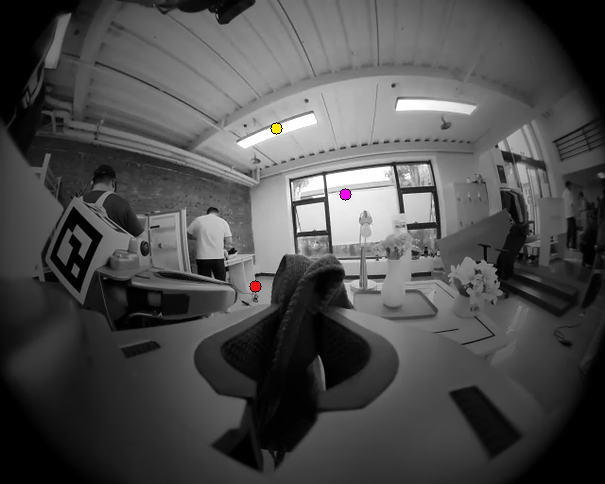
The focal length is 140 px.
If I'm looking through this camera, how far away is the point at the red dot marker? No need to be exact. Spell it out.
two hundred ninety-nine centimetres
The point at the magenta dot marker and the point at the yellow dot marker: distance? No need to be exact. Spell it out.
two hundred twenty-two centimetres
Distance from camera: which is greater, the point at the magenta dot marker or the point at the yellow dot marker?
the point at the magenta dot marker
